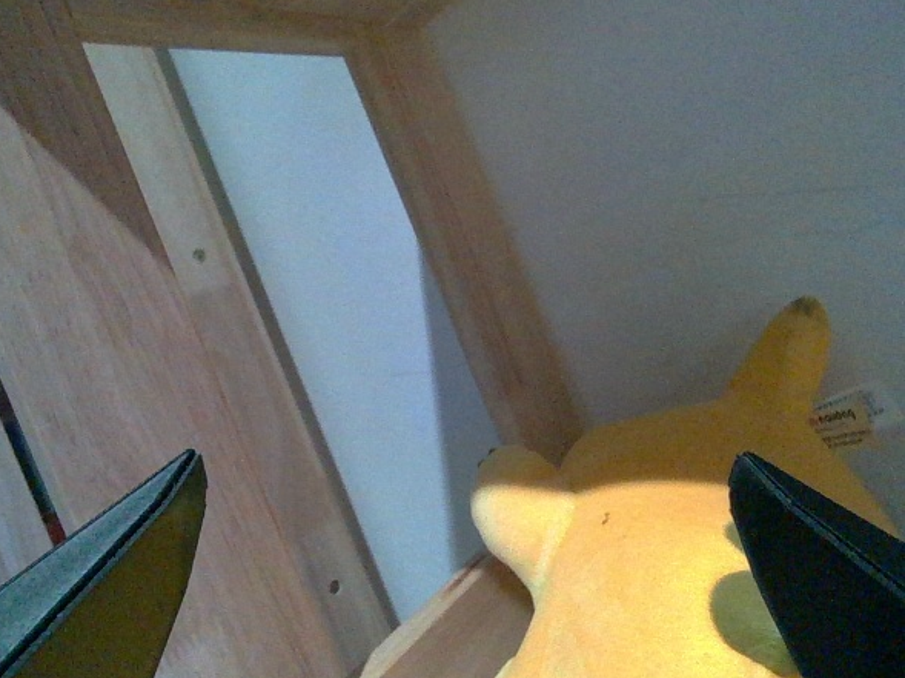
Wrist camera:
(1) How long is a straight line from the fingertips to the yellow-orange plush toy seen at (644, 580)?
Solution: Distance is 0.104 m.
